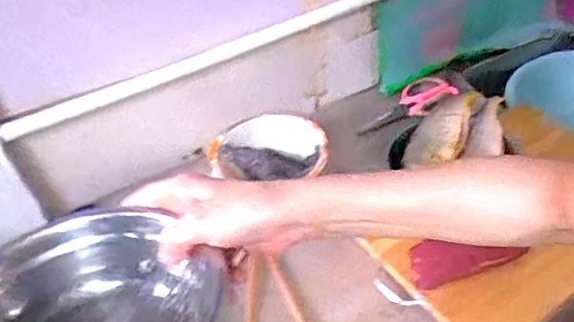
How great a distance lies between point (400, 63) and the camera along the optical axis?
1001 mm

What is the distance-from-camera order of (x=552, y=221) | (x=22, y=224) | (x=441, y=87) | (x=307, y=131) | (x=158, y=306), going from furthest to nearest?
(x=441, y=87) > (x=307, y=131) > (x=22, y=224) > (x=158, y=306) > (x=552, y=221)

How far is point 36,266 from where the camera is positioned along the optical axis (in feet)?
1.411

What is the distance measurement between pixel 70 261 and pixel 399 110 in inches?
22.82

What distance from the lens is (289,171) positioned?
2.448ft

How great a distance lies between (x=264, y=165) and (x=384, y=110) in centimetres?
24.3

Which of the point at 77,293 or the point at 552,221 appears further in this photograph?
the point at 77,293

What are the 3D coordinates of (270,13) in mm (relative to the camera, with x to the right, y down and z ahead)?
(-21, -220, 851)

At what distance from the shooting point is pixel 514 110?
0.831 meters

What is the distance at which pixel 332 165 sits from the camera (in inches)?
35.07

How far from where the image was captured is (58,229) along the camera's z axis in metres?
0.436

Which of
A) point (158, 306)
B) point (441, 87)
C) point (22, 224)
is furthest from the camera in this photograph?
point (441, 87)

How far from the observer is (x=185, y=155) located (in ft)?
2.806

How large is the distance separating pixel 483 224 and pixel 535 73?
795 millimetres

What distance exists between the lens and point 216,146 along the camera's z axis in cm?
78.0

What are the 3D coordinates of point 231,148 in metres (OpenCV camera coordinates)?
(-0.072, -0.016, 0.782)

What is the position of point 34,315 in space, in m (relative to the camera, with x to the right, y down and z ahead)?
(-0.169, 0.107, 0.418)

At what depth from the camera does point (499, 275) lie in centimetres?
57.7

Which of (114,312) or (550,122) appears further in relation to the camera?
(550,122)

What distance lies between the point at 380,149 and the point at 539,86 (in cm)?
44.7

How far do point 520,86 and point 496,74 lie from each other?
2.61 inches

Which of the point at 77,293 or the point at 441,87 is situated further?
the point at 441,87

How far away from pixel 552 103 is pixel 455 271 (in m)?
0.684
